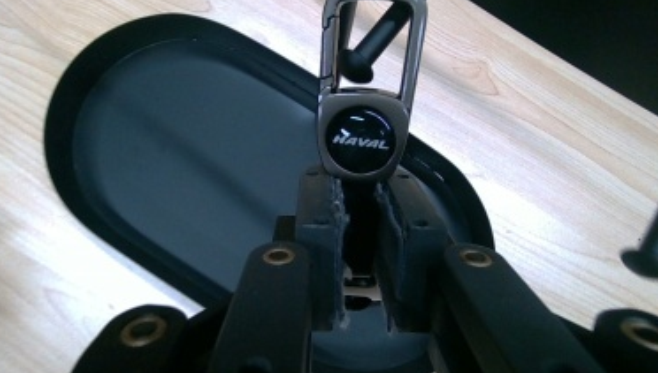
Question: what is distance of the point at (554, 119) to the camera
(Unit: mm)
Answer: roughly 286 millimetres

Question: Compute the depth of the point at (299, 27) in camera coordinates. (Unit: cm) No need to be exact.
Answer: roughly 28 centimetres

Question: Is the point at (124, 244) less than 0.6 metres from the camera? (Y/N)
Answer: Y

